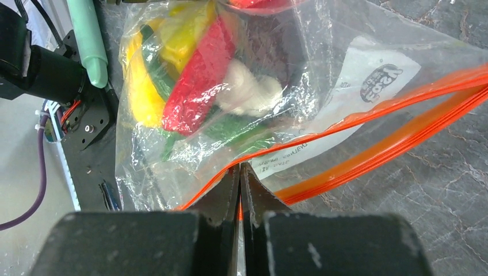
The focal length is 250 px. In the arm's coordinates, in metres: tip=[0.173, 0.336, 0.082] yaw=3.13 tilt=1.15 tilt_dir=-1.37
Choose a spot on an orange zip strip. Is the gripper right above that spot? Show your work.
Orange zip strip: at (453, 83)
Spot straight below the gripper: (274, 174)
Gap right in the picture ≈ 0.124 m
Gap up in the picture ≈ 0.053 m
Picture right, in the arm's axes = (cos(yaw), sin(yaw)) = (cos(3.13), sin(3.13)) = (-1.000, 0.012)
Picture up, in the arm's axes = (-sin(yaw), cos(yaw)) = (-0.012, -1.000)
Move = gap right × picture right + gap up × picture up = 0.124 × (-1.000, 0.012) + 0.053 × (-0.012, -1.000) = (-0.125, -0.052) m
Goal = tip + move = (0.173, 0.336) + (-0.125, -0.052) = (0.048, 0.284) m
Distance to move = √((-0.125)² + (-0.052)²) = 0.135 m
Lined up (within 0.02 m)? 0.135 ≥ 0.02, so no
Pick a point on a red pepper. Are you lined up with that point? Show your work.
Red pepper: at (197, 86)
Spot straight below the gripper: (274, 174)
Gap right in the picture ≈ -0.046 m
Gap up in the picture ≈ 0.066 m
Picture right, in the arm's axes = (cos(yaw), sin(yaw)) = (cos(3.13), sin(3.13)) = (-1.000, 0.012)
Picture up, in the arm's axes = (-sin(yaw), cos(yaw)) = (-0.012, -1.000)
Move = gap right × picture right + gap up × picture up = -0.046 × (-1.000, 0.012) + 0.066 × (-0.012, -1.000) = (0.045, -0.067) m
Goal = tip + move = (0.173, 0.336) + (0.045, -0.067) = (0.218, 0.269) m
Distance to move = √(0.045² + (-0.067)²) = 0.081 m
Lined up (within 0.02 m)? 0.081 ≥ 0.02, so no
